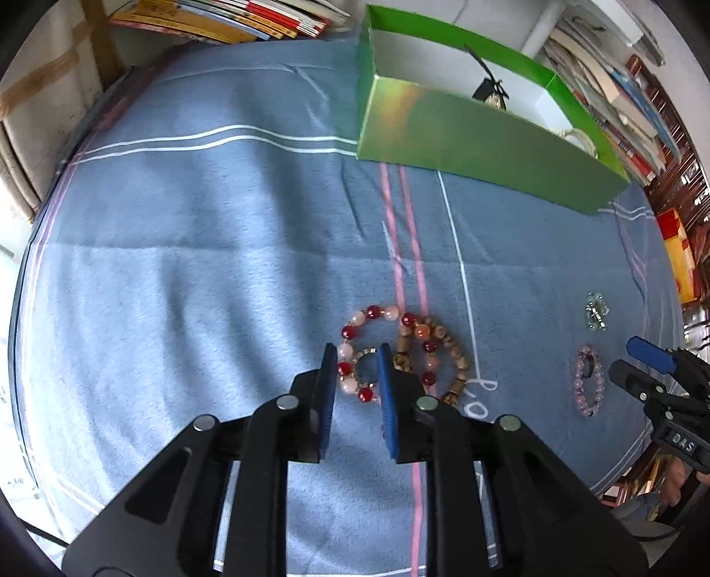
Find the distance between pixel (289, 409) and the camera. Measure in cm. ~7.3 cm
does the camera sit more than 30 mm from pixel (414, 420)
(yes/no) Yes
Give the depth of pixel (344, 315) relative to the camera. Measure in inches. ~5.9 in
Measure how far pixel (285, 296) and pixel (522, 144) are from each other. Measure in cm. ~19.1 cm
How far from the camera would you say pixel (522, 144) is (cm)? ~15.0 cm
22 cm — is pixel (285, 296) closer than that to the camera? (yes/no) Yes
